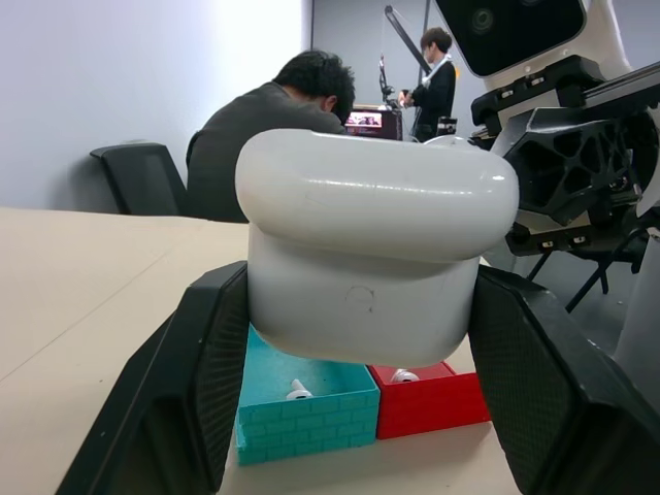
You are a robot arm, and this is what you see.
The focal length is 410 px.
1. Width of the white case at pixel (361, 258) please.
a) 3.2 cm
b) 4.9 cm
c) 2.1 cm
b) 4.9 cm
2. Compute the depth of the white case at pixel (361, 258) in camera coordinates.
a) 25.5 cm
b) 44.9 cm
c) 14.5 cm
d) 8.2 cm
d) 8.2 cm
